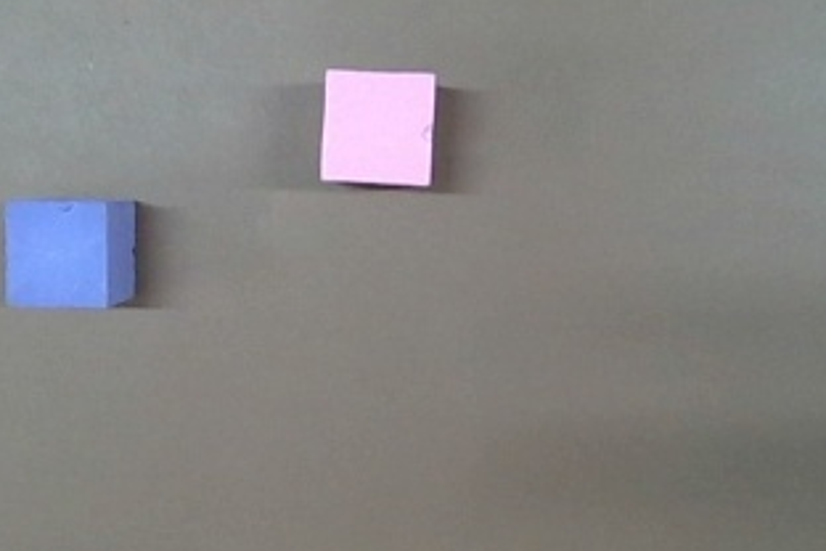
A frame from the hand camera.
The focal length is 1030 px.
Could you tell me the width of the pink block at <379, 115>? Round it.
roughly 6 centimeters
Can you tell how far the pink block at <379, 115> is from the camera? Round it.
roughly 55 centimeters
